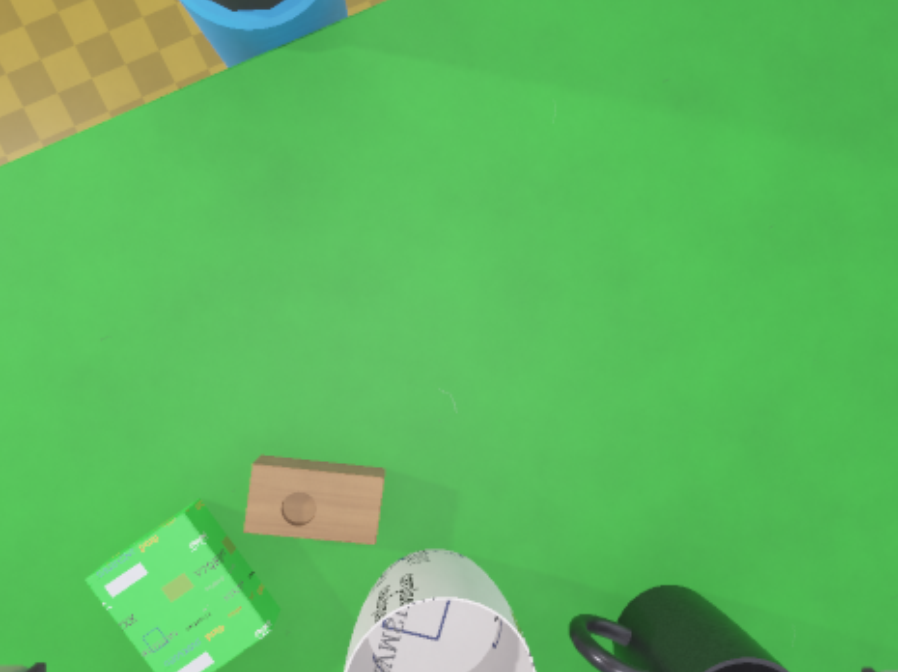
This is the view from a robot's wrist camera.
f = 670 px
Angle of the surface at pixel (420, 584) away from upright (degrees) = 2
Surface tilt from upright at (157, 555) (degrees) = 90
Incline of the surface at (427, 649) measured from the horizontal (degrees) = 0
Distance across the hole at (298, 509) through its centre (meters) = 0.018
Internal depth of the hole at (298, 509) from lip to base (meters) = 0.006
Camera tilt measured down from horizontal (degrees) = 86
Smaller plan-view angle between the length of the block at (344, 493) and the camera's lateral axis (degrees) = 8
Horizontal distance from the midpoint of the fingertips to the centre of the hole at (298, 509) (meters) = 0.080
